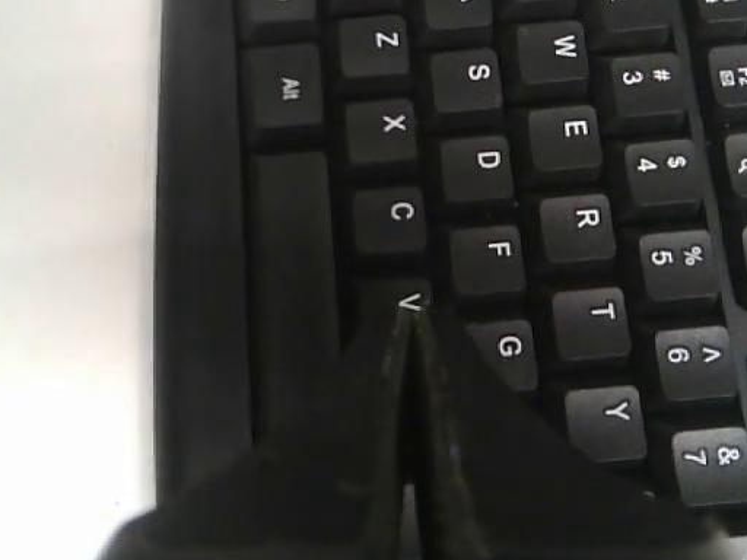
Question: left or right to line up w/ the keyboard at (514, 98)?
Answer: Relative to my fingers, the keyboard at (514, 98) is on my right.

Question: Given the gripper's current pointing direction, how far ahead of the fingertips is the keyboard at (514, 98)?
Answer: To be level with the keyboard at (514, 98), the gripper must still advance 1.9 inches.

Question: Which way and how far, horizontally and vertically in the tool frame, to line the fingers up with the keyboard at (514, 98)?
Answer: The alignment correction needed for the keyboard at (514, 98) in gripper coordinates is 0.9 inches to the right and 1.5 inches up.

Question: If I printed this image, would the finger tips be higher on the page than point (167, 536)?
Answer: Yes.

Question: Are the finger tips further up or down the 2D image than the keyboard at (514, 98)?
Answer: The finger tips are further down in the 2D image.

